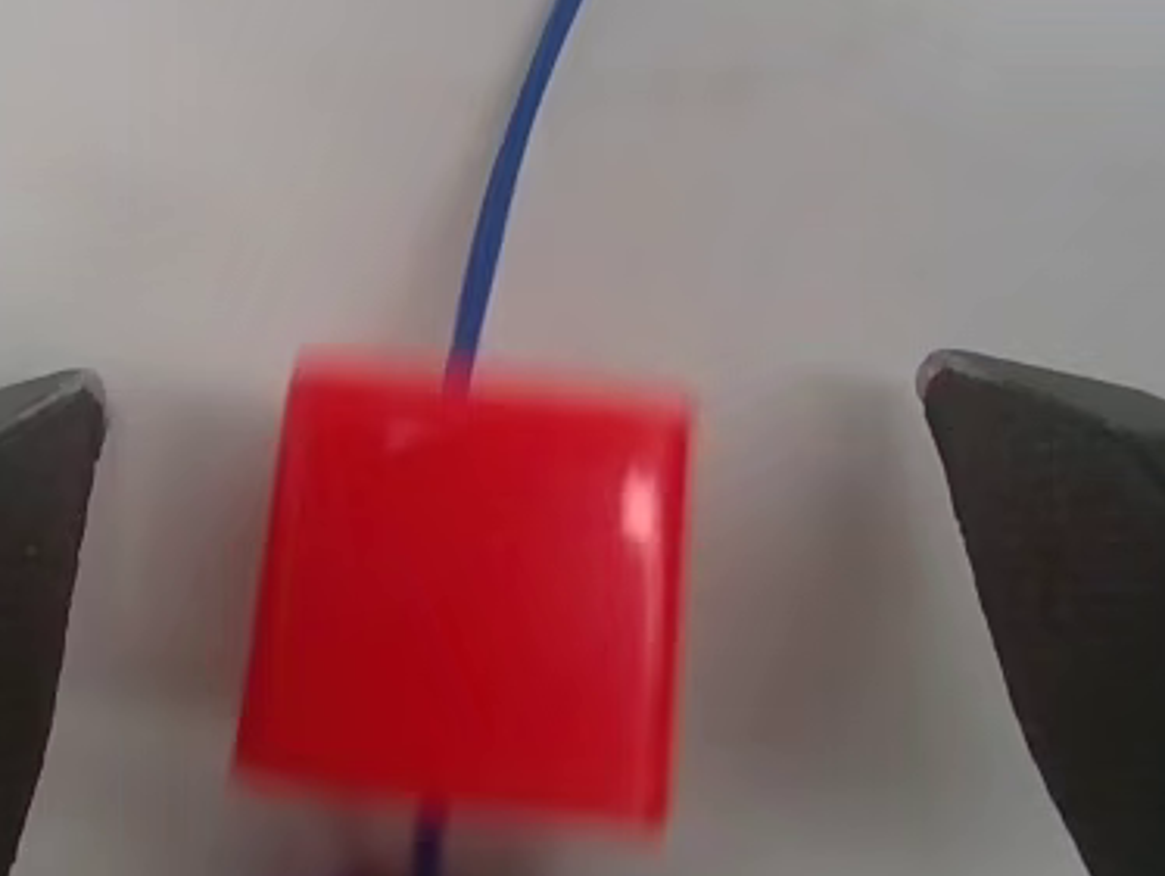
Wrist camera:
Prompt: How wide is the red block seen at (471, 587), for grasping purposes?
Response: 30 millimeters

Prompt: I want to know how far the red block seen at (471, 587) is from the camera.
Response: 85 millimeters

